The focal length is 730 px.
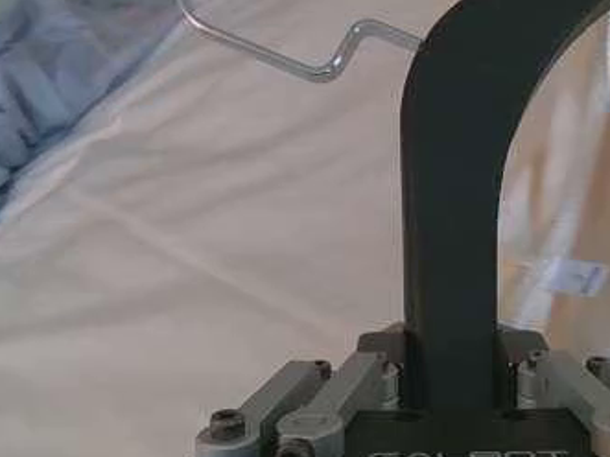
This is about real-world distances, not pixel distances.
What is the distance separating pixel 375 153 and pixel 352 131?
0.036 metres

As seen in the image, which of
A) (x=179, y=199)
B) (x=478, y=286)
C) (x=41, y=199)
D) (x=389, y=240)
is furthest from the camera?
(x=41, y=199)

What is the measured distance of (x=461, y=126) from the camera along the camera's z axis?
0.578 ft

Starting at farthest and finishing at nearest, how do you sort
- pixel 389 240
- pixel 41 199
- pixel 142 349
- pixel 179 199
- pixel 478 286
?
pixel 41 199
pixel 179 199
pixel 142 349
pixel 389 240
pixel 478 286

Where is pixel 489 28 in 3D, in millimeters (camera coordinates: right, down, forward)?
(46, -50, 176)

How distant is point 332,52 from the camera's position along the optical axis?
0.509 m

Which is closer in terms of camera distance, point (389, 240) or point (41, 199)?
point (389, 240)

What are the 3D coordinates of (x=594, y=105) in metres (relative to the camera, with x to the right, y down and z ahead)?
(0.113, -0.048, 0.270)

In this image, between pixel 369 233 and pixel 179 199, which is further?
pixel 179 199

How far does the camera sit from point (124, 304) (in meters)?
0.441

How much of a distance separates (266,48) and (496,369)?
424 mm

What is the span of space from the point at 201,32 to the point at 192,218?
1.029 feet

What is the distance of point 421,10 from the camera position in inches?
18.75

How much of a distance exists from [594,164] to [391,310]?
4.00 inches

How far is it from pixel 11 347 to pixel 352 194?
9.86 inches

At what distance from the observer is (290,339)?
1.084ft

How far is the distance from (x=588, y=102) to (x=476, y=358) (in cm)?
14.2

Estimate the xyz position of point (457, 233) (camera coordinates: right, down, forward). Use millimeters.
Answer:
(38, 1, 178)

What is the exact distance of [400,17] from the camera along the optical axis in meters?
0.485

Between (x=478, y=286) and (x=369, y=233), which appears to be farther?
(x=369, y=233)

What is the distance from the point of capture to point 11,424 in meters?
0.428

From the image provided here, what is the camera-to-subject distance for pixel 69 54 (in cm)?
85.1

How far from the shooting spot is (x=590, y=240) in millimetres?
241
